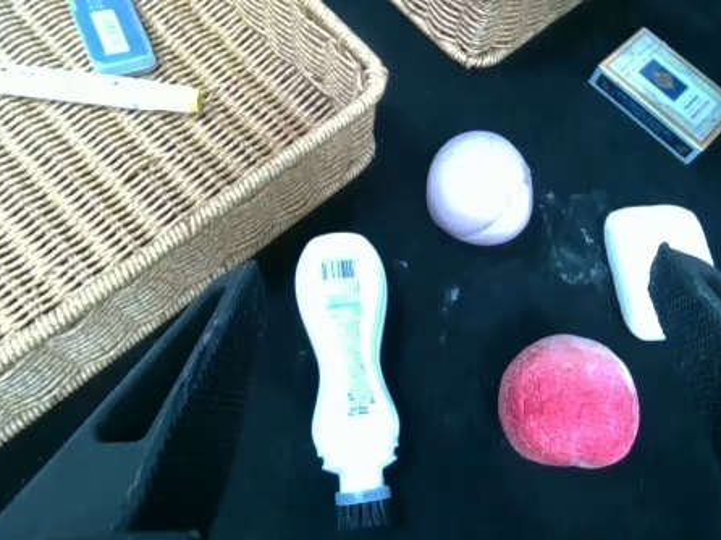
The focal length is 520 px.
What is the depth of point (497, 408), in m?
0.297
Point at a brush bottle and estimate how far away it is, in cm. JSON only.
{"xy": [348, 364], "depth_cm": 25.7}
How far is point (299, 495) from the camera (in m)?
0.266
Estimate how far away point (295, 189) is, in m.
0.285
